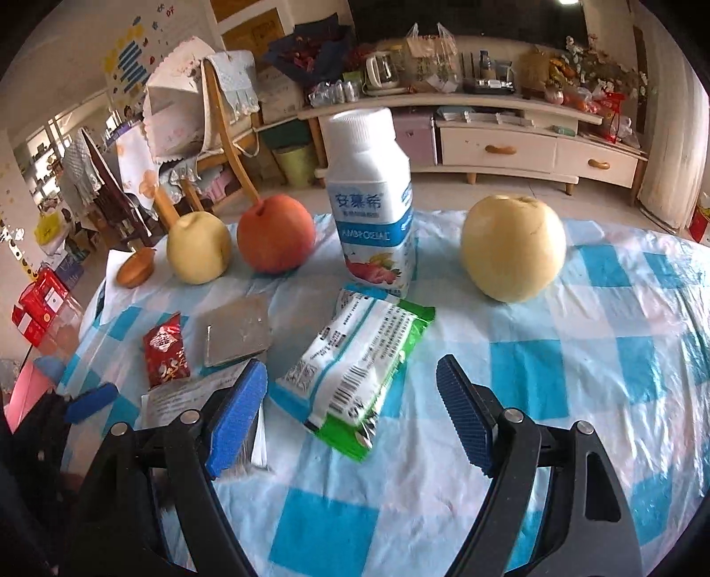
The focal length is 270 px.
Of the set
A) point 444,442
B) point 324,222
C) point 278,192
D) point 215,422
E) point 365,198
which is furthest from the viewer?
point 278,192

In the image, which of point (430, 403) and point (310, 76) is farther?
point (310, 76)

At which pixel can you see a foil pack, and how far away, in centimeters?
(237, 330), 21.7 centimeters

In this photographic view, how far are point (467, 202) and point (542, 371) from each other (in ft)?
3.555

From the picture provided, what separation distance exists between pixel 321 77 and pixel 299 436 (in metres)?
1.391

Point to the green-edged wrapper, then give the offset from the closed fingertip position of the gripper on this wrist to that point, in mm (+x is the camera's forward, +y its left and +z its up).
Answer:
[355,368], offset (16, -1, -7)

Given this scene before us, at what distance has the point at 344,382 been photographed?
14.0 cm

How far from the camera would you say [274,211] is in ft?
0.744

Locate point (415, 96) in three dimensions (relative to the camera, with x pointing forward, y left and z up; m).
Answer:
(0.931, -0.277, 0.833)

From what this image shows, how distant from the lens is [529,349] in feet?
0.498

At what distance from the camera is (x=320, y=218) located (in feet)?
1.034

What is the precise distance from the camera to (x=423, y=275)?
219 mm

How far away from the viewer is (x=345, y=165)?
0.148 meters

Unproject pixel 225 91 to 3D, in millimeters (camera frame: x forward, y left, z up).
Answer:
(889, 567, 894)

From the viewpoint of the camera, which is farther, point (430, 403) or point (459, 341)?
point (459, 341)

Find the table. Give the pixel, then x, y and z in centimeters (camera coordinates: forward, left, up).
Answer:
(577, 377), at (12.6, -14.9, -5.8)

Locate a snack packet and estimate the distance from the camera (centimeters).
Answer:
(166, 355), 19.4 centimeters

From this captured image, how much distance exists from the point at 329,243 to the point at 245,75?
134.0cm

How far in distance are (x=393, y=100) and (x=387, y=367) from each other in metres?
1.191

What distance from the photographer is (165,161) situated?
108.0 centimetres

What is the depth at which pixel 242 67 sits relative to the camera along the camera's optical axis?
0.933 m
